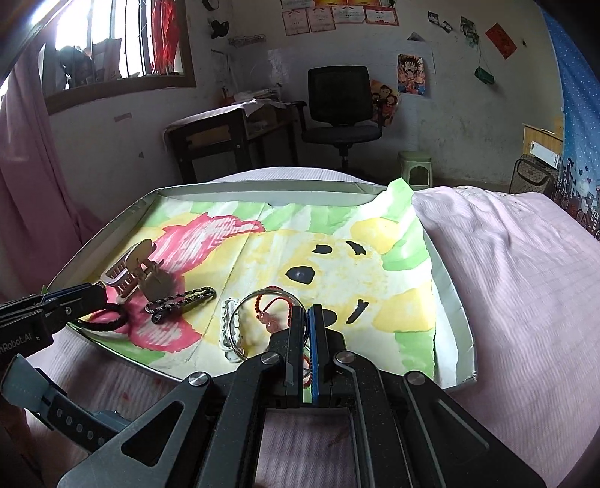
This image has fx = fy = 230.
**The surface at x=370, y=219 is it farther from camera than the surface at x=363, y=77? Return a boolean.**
False

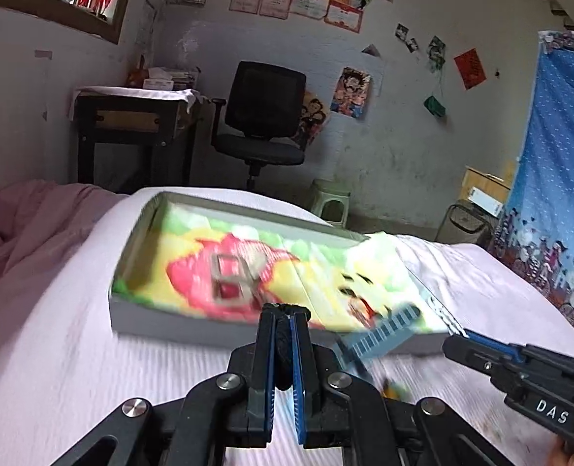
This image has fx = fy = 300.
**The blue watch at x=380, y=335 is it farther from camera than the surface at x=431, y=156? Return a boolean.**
False

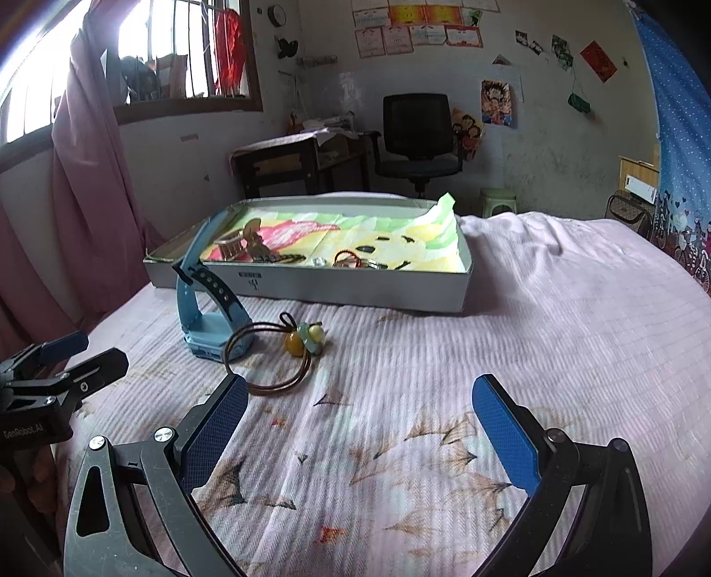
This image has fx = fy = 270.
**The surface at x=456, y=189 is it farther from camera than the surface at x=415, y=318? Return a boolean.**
True

